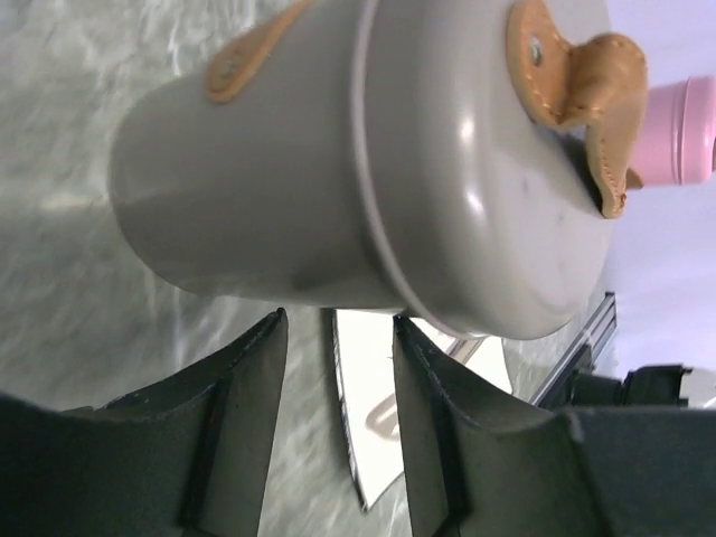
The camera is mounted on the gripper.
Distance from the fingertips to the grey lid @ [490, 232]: 2.7 in.
